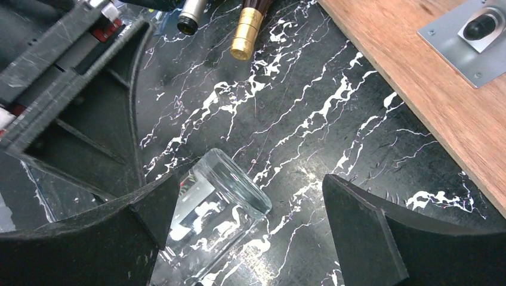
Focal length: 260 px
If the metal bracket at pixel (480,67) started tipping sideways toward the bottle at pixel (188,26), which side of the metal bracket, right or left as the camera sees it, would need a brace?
Left
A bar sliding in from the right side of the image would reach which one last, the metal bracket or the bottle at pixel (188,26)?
The bottle
